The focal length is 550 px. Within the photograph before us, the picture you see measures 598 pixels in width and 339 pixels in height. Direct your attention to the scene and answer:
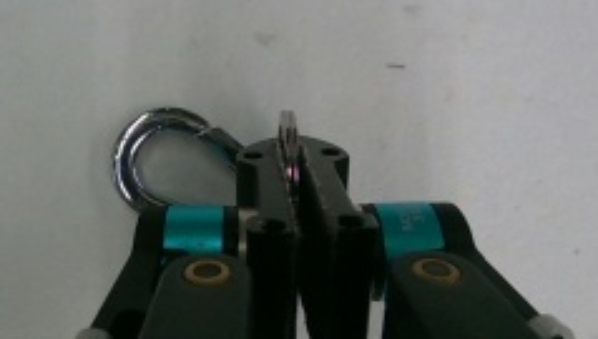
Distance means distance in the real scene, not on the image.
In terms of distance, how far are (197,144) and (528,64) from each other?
0.090 meters

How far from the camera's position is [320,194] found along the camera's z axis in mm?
82

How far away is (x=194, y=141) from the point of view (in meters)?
0.116

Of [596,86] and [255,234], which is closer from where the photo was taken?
[255,234]

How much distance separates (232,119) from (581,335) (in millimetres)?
106

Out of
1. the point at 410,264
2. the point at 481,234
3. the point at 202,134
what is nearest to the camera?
the point at 410,264

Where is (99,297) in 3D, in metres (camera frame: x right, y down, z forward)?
(-0.041, 0.026, 0.107)

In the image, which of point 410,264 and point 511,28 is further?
point 511,28

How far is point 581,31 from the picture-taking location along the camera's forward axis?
155 millimetres

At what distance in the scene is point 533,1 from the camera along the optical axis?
0.151m

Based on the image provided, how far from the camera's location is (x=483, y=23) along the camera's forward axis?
0.474ft

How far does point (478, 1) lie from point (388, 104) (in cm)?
3.8

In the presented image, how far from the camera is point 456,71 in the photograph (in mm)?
141

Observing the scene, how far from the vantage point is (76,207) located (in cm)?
10.7

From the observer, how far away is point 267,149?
3.83 inches

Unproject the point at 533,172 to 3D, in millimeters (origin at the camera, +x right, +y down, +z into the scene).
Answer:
(59, 1, 147)

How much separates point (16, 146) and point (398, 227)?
76mm

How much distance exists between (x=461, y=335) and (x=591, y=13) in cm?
13.1

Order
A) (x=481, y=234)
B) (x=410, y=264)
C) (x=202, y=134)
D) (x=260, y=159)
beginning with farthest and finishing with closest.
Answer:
(x=481, y=234) → (x=202, y=134) → (x=260, y=159) → (x=410, y=264)

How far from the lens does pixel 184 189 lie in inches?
4.48

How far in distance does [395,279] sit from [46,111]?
78 mm

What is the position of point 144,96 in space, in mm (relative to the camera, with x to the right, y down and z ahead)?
(-33, -16, 113)

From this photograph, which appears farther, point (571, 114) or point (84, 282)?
point (571, 114)
